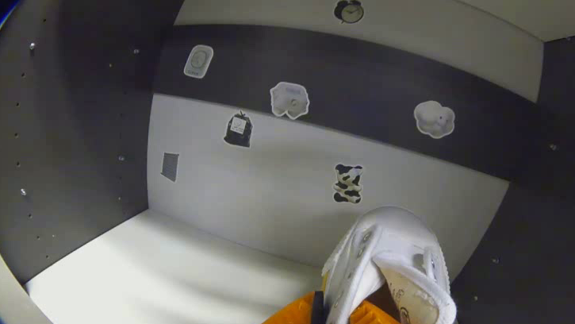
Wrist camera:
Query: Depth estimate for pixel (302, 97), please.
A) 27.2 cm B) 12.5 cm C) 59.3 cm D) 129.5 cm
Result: A
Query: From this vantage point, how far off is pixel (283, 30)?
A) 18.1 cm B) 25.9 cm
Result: B
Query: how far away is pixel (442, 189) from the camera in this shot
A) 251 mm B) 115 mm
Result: A
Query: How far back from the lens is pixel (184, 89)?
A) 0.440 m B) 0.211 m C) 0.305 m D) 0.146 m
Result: C
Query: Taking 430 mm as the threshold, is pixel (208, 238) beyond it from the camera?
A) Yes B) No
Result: B
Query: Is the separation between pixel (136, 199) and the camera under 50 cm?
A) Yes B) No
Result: A
